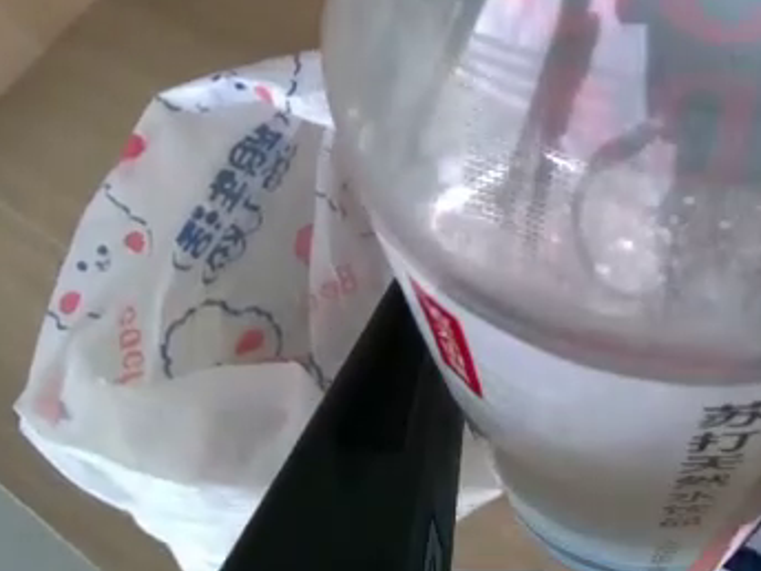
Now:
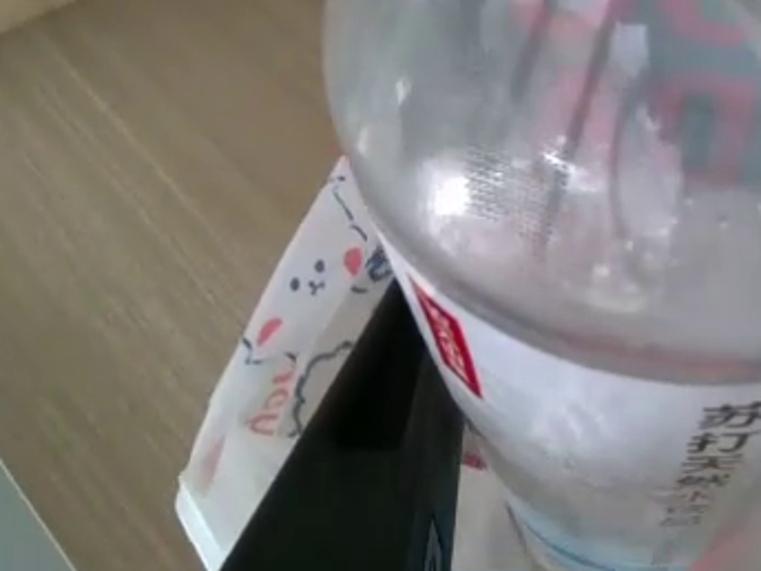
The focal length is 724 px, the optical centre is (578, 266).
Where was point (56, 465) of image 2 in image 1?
[17, 460]
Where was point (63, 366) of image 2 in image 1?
[9, 394]
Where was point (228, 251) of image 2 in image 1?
hidden
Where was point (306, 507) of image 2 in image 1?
on the gripper
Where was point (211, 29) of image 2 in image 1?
[69, 120]
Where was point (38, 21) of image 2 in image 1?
out of view
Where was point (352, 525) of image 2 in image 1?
on the gripper
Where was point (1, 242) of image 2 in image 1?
out of view
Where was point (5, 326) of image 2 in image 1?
out of view
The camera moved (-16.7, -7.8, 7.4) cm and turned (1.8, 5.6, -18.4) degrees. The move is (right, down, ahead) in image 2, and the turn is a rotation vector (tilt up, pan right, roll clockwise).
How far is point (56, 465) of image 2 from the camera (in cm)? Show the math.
Match in image 1: (17, 460)
Lens distortion: too large to triangulate
Estimated depth ~ 31.6 cm
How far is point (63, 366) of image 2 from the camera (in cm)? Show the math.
Match in image 1: (9, 394)
Lens distortion: too large to triangulate
Estimated depth ~ 33.9 cm
